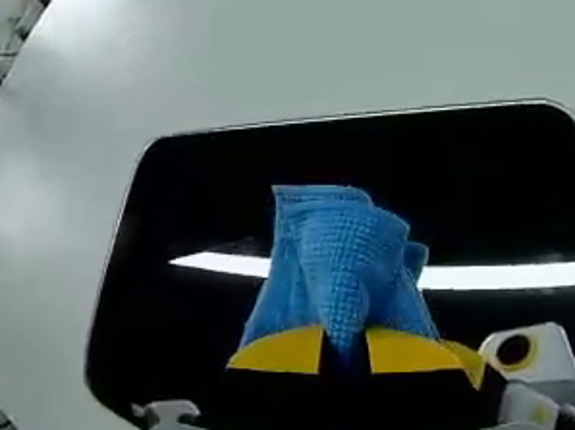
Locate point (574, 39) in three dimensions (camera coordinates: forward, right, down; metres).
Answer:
(0.129, 0.122, -0.070)

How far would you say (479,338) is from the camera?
0.113m

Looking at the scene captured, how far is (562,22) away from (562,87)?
3.7cm

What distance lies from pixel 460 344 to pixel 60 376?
0.231m

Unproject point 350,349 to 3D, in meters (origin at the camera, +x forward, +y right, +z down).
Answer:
(0.100, 0.015, 0.035)

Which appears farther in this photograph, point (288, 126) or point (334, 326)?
point (288, 126)

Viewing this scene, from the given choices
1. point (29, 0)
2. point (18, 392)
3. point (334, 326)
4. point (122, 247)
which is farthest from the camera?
point (29, 0)

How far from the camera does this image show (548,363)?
0.315 ft

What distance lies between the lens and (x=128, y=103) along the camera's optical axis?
0.907 feet

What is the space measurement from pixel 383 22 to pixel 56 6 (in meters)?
0.702

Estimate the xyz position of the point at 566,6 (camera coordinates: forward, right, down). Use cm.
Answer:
(13.4, 12.7, -9.0)

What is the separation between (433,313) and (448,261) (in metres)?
0.018

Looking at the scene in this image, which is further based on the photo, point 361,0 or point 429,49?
point 361,0

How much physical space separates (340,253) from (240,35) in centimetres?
18.4

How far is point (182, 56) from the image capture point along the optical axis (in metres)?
0.262

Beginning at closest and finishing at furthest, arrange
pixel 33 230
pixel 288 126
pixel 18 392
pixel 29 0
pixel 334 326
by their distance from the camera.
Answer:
pixel 334 326 → pixel 288 126 → pixel 18 392 → pixel 33 230 → pixel 29 0

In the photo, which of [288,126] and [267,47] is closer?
[288,126]

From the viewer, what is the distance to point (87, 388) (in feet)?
0.658

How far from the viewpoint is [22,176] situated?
35.0 centimetres

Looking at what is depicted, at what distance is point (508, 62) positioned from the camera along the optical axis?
142 mm

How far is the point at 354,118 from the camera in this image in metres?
0.168

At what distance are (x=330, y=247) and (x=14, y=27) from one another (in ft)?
15.941

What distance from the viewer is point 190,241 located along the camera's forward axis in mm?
190
